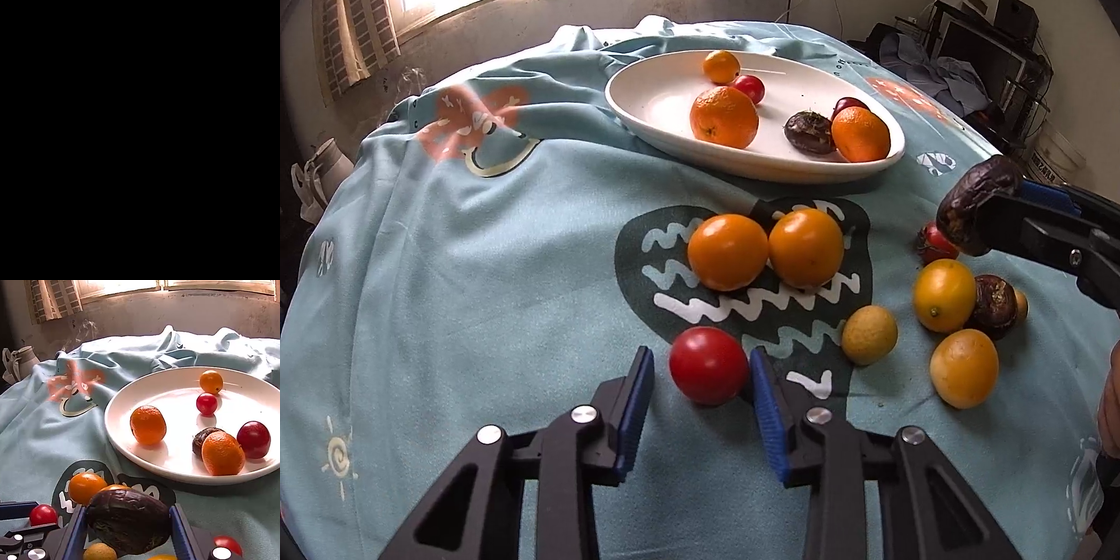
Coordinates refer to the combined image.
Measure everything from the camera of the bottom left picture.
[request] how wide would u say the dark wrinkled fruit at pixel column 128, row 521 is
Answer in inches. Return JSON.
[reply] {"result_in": 1.6}
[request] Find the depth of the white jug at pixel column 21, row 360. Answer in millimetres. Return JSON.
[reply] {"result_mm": 960}
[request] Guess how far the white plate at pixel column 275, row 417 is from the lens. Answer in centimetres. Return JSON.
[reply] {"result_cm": 26.7}
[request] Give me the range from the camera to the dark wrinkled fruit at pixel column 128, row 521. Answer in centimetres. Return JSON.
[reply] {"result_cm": 10.3}
